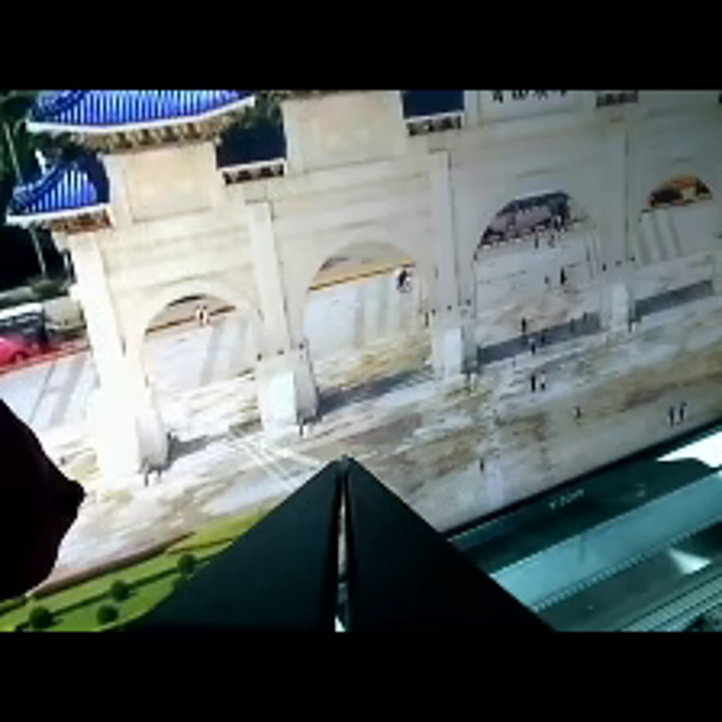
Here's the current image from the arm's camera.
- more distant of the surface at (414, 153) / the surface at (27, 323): the surface at (414, 153)
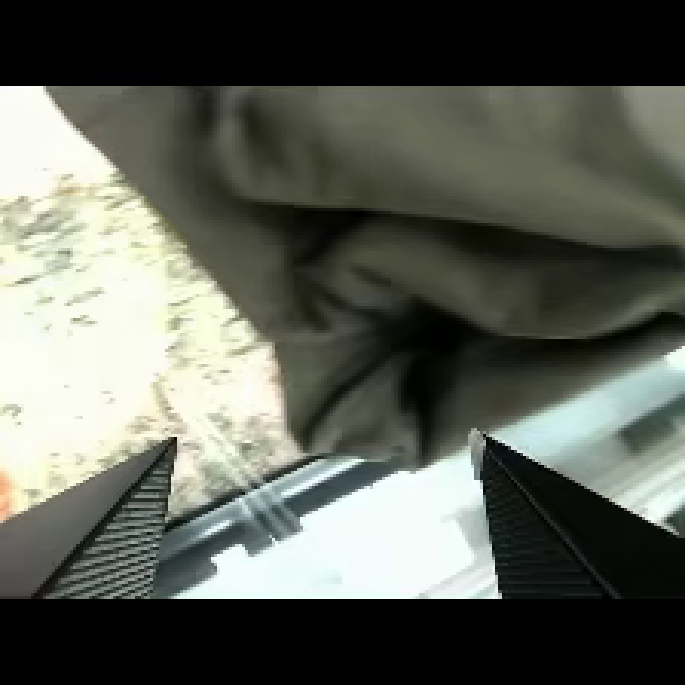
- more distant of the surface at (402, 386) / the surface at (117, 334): the surface at (402, 386)
